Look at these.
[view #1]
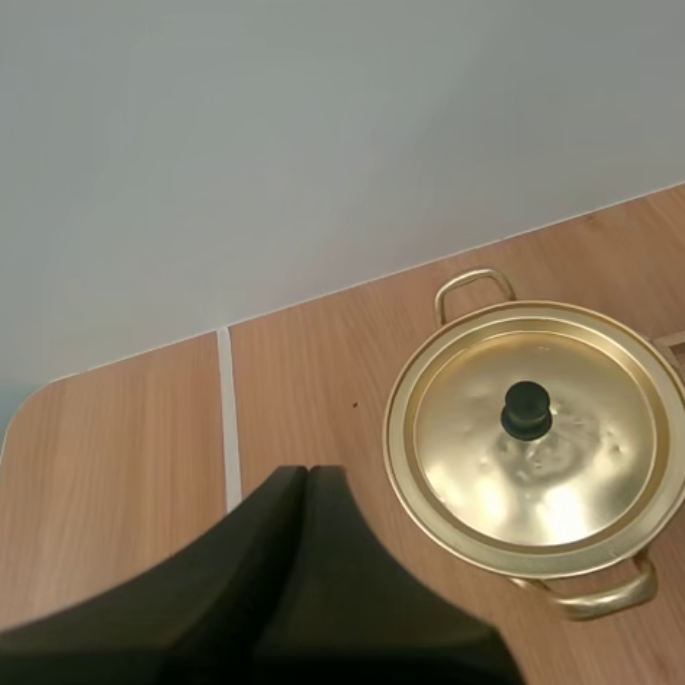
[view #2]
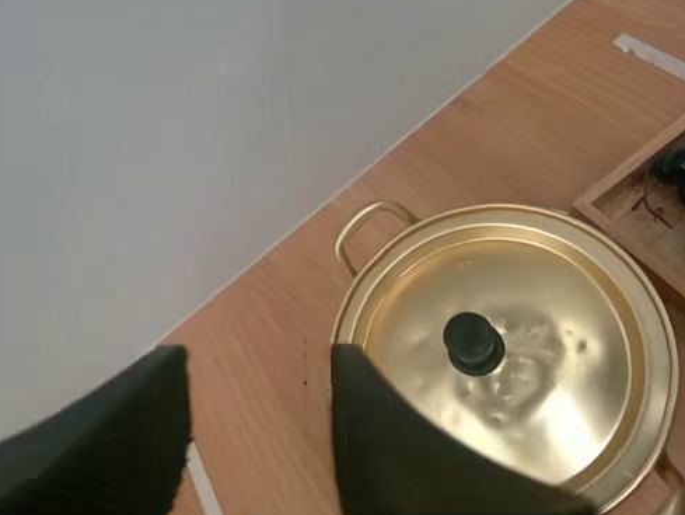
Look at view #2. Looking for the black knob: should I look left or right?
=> right
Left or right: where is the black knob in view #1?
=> right
